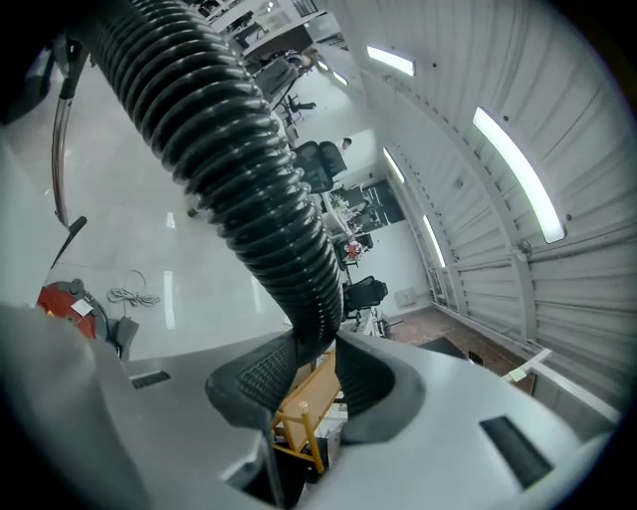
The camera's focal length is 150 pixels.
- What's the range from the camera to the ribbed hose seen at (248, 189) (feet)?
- 0.2 feet
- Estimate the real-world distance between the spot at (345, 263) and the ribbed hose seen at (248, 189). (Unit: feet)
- 10.5 feet
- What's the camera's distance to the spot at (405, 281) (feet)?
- 14.0 feet
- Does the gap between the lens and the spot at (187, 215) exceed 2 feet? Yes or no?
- yes
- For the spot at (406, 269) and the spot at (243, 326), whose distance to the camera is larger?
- the spot at (406, 269)
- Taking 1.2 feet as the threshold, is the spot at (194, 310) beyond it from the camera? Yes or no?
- yes
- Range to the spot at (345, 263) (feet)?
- 10.5 feet
